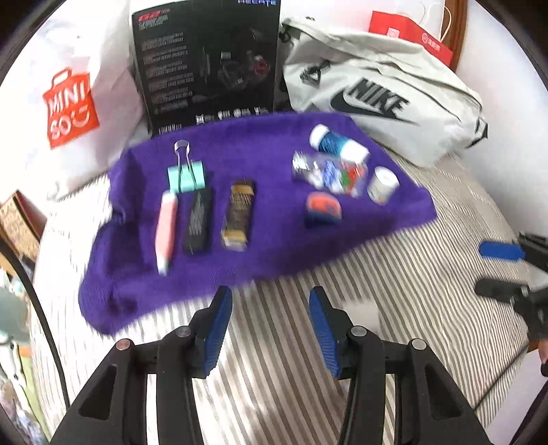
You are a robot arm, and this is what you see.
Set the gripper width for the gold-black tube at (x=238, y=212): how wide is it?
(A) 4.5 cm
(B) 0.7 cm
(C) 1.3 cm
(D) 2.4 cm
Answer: D
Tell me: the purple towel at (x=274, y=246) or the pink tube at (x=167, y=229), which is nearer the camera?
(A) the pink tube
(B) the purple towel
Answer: B
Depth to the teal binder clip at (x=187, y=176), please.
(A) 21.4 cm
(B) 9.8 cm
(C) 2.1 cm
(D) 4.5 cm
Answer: A
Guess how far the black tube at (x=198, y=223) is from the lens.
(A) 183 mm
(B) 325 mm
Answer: A
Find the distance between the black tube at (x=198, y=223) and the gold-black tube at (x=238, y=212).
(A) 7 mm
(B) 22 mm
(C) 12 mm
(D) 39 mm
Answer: D
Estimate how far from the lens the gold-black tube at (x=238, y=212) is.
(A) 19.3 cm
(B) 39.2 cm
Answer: A
